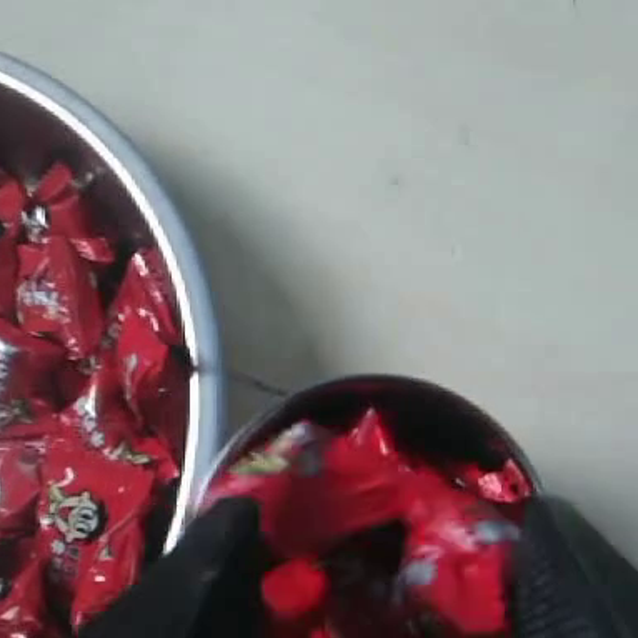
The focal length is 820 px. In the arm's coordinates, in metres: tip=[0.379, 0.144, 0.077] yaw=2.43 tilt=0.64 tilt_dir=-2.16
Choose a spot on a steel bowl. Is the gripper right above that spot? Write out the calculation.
Steel bowl: pixel (25, 120)
Where the gripper would land: (400, 557)
Gap right in the image ≈ -0.110 m
Gap up in the image ≈ 0.118 m
Image right, in the arm's axes = (cos(yaw), sin(yaw)) = (cos(2.43), sin(2.43)) = (-0.757, 0.653)
Image up, in the arm's axes = (-sin(yaw), cos(yaw)) = (-0.653, -0.757)
Move = gap right × image right + gap up × image up = -0.110 × (-0.757, 0.653) + 0.118 × (-0.653, -0.757) = (0.006, -0.161) m
Target = tip + move = (0.379, 0.144) + (0.006, -0.161) = (0.385, -0.017) m
Distance to move = √(0.006² + (-0.161)²) = 0.161 m
Lined up (within 0.02 m)? 0.161 ≥ 0.02, so no
